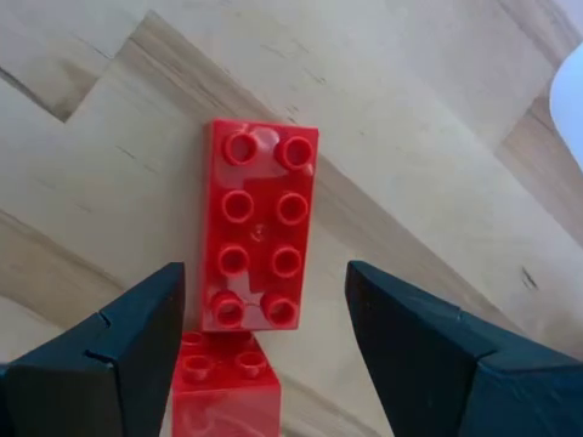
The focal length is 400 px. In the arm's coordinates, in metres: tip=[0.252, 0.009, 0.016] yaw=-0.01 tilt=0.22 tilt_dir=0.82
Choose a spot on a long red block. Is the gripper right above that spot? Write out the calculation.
Long red block: pixel (259, 225)
Spot straight below the gripper: (268, 270)
Error right in the image: about -0.002 m
Error up in the image: about 0.014 m
Image right, in the arm's axes = (cos(yaw), sin(yaw)) = (cos(-0.01), sin(-0.01)) = (1.000, -0.010)
Image up, in the arm's axes = (-sin(yaw), cos(yaw)) = (0.010, 1.000)
Move = error right * image right + error up * image up = -0.002 * (1.000, -0.010) + 0.014 * (0.010, 1.000) = (-0.002, 0.014) m
Goal = tip + move = (0.252, 0.009) + (-0.002, 0.014) = (0.250, 0.023) m
Length of the move = sqrt((-0.002)^2 + 0.014^2) = 0.014 m
Lined up (within 0.02 m)? 0.014 < 0.02, so yes
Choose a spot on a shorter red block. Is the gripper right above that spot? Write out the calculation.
Shorter red block: pixel (226, 389)
Spot straight below the gripper: (268, 270)
Error right in the image: about -0.014 m
Error up in the image: about -0.031 m
Image right, in the arm's axes = (cos(yaw), sin(yaw)) = (cos(-0.01), sin(-0.01)) = (1.000, -0.010)
Image up, in the arm's axes = (-sin(yaw), cos(yaw)) = (0.010, 1.000)
Move = error right * image right + error up * image up = -0.014 * (1.000, -0.010) + (-0.031) * (0.010, 1.000) = (-0.014, -0.031) m
Goal = tip + move = (0.252, 0.009) + (-0.014, -0.031) = (0.238, -0.022) m
Length of the move = sqrt((-0.014)^2 + (-0.031)^2) = 0.034 m
Lined up (within 0.02 m)? 0.034 >= 0.02, so no
